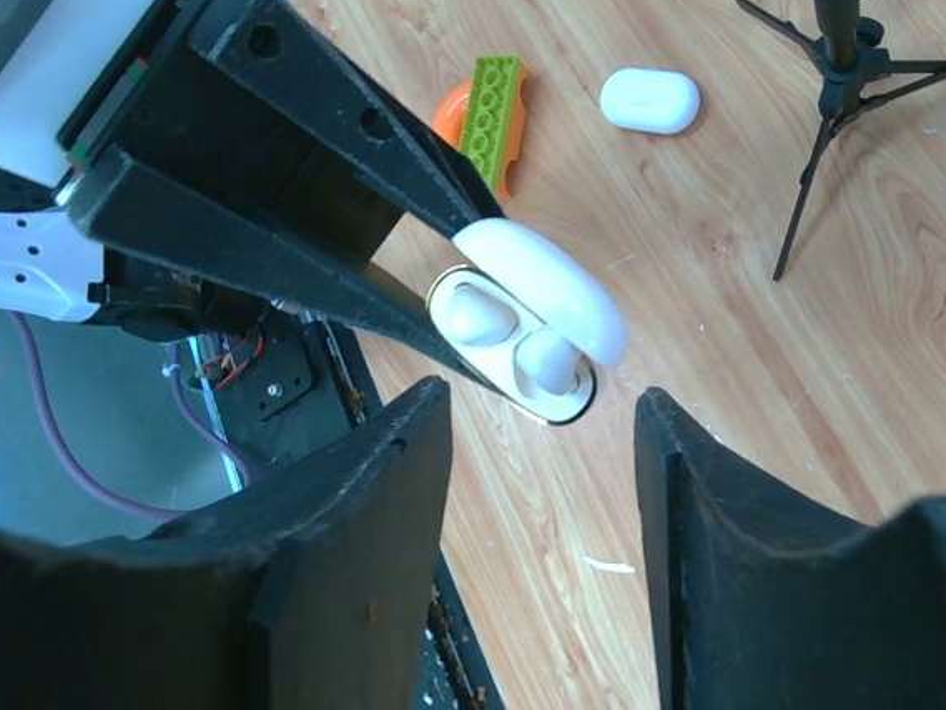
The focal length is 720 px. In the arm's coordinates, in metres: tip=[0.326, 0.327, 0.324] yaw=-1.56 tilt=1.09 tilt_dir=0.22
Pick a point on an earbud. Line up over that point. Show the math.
Earbud: pixel (544, 356)
Going straight down, the gripper lands at: (599, 400)
Error right in the picture ≈ -0.011 m
Error up in the picture ≈ 0.011 m
Picture right, in the arm's axes = (cos(yaw), sin(yaw)) = (cos(-1.56), sin(-1.56)) = (0.011, -1.000)
Picture up, in the arm's axes = (-sin(yaw), cos(yaw)) = (1.000, 0.011)
Move = error right × picture right + error up × picture up = -0.011 × (0.011, -1.000) + 0.011 × (1.000, 0.011) = (0.011, 0.011) m
New position = tip + move = (0.326, 0.327) + (0.011, 0.011) = (0.337, 0.338) m
Length of the move = √(0.011² + 0.011²) = 0.016 m
Lined up before the move (within 0.02 m)? 0.016 < 0.02, so yes
